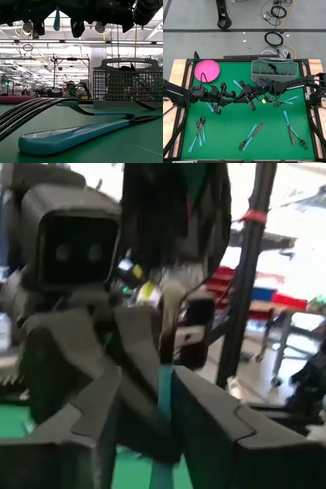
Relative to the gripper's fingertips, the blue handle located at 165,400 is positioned 0.6 cm right, 0.9 cm down and 0.1 cm back.
